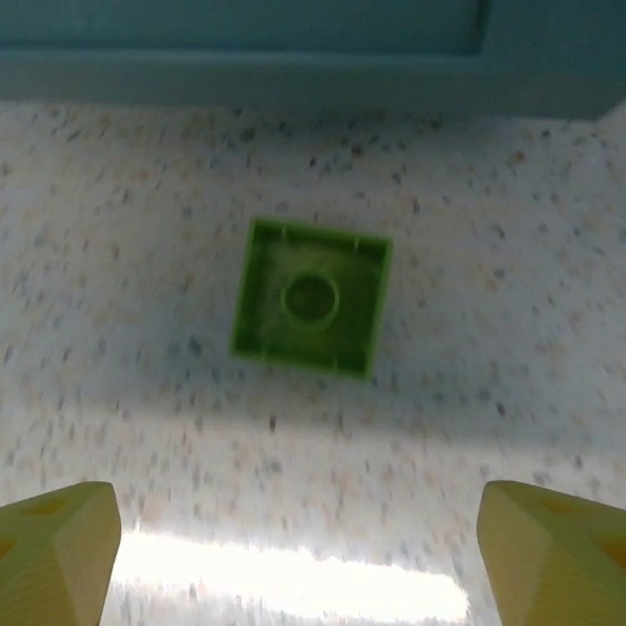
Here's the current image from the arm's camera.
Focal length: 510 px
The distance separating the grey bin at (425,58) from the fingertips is 8.3 centimetres.
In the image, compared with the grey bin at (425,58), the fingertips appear lower.
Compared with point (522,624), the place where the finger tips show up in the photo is higher.
